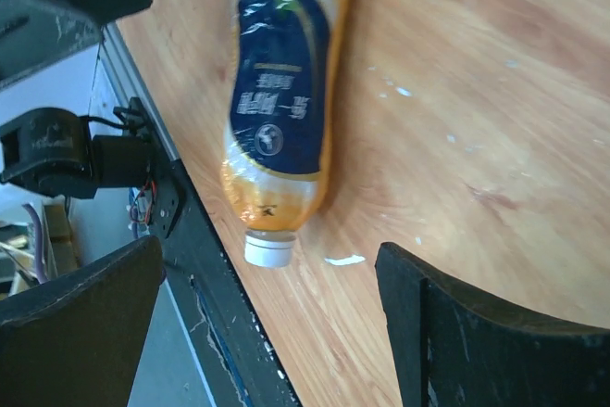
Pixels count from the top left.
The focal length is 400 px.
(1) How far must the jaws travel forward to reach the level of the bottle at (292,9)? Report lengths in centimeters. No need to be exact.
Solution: 13
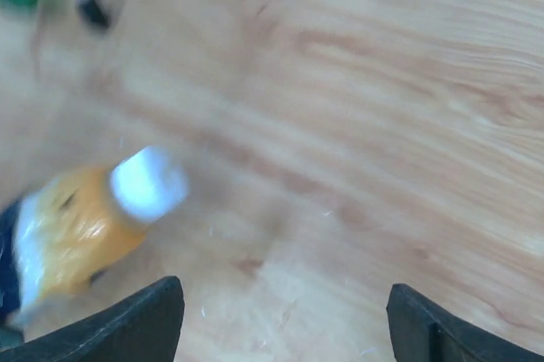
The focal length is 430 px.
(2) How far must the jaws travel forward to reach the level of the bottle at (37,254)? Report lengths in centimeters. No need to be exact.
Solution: 3
